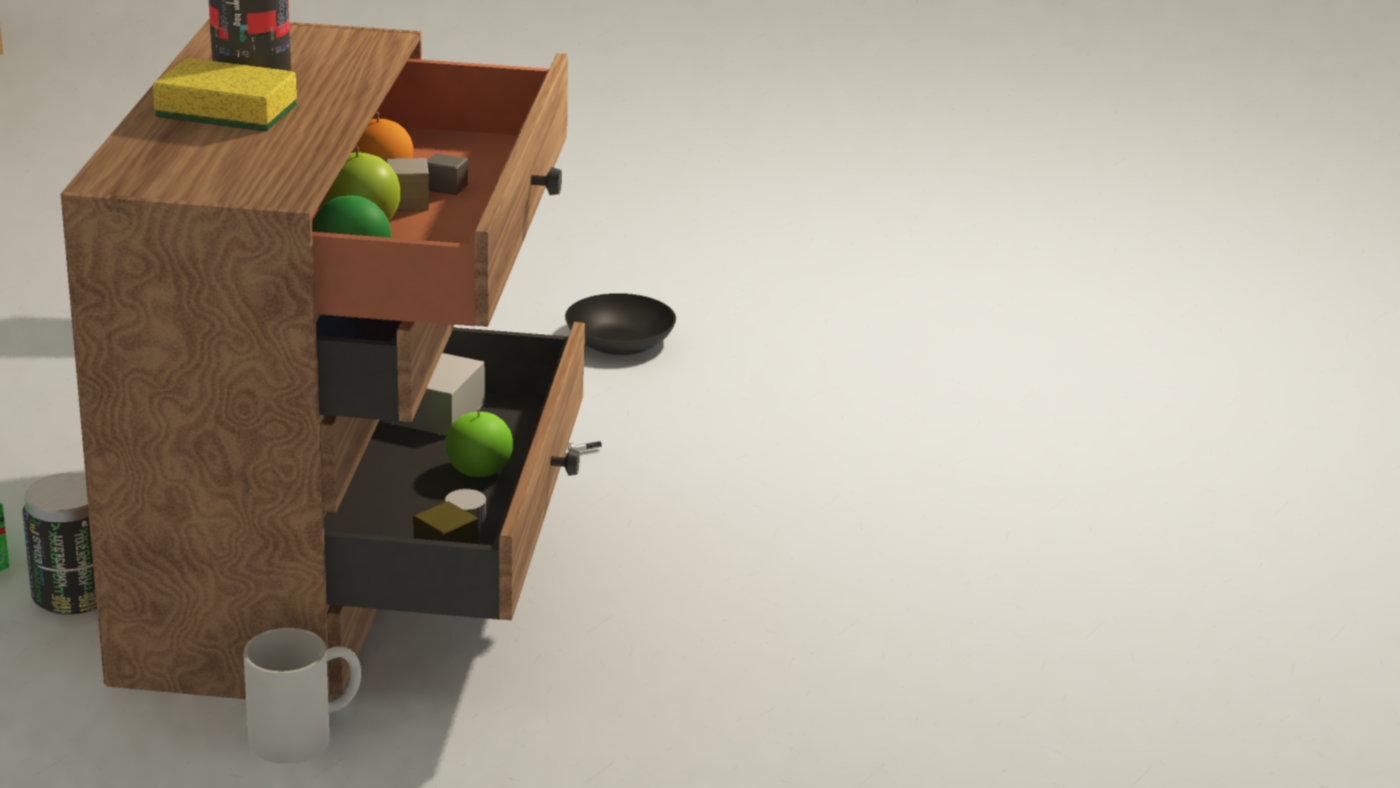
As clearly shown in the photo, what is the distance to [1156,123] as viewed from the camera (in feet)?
12.72

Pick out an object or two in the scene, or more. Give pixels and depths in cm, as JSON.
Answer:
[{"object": "block", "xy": [447, 173], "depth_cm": 247.7}, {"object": "bowl", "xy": [622, 322], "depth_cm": 317.9}]

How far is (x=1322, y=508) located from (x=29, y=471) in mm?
1448

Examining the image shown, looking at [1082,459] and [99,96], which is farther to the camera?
[99,96]

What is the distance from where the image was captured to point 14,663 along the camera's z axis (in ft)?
8.12

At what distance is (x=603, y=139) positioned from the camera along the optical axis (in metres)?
3.74

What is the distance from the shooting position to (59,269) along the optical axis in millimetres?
3276

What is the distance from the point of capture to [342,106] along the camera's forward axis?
241.8 centimetres

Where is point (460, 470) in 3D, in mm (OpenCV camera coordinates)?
(-246, 79, 2593)

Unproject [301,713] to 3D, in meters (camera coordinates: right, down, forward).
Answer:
(-0.367, 0.294, 2.326)

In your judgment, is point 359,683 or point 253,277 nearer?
point 253,277

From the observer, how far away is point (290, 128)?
7.754 feet

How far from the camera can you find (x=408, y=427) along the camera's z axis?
8.851 feet

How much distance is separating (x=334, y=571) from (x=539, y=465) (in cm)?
23.3

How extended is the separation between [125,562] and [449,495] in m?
0.33

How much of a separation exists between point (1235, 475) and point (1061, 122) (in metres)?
1.09

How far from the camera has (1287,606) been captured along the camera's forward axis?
2.65m

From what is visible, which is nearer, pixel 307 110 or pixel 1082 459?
pixel 307 110
